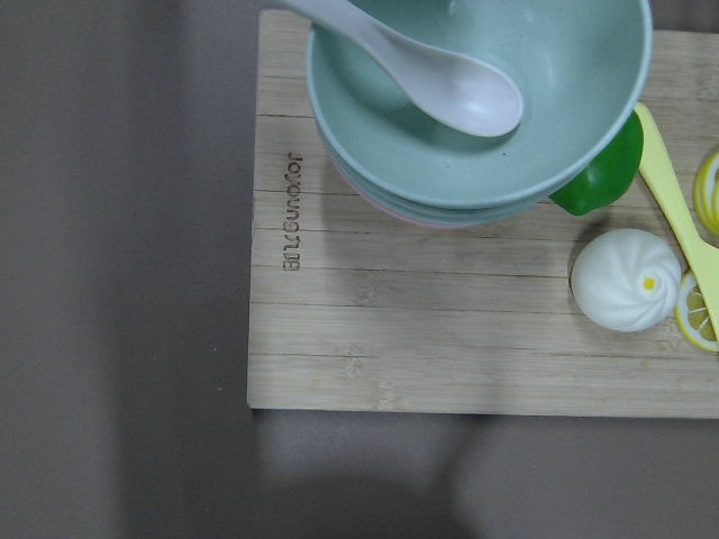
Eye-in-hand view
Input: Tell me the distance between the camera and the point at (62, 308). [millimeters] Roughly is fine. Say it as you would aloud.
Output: Three hundred twenty-three millimetres.
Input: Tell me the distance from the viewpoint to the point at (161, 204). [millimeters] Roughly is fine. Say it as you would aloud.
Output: Three hundred twenty-three millimetres.
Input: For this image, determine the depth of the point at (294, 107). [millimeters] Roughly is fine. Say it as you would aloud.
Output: Three hundred fourteen millimetres.
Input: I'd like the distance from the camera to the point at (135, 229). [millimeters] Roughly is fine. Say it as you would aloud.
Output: Three hundred twenty-three millimetres.
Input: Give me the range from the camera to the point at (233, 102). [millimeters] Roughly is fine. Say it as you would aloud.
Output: Three hundred twenty-two millimetres.
